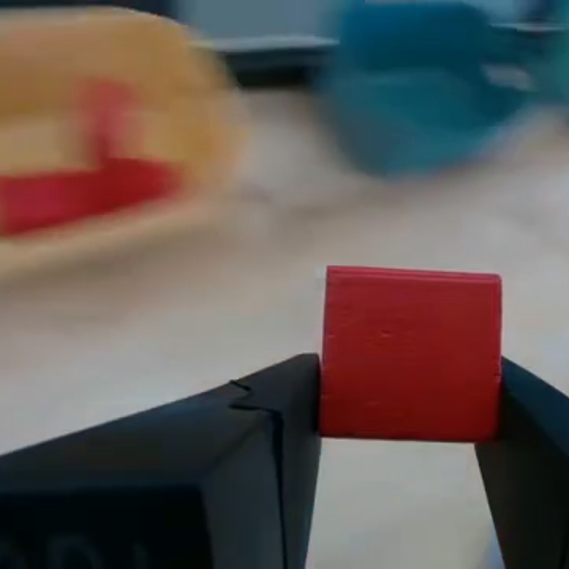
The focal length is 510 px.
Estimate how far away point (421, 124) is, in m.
0.388
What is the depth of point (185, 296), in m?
0.266
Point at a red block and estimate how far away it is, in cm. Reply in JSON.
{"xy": [411, 340], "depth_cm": 8.6}
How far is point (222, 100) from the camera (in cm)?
25.0
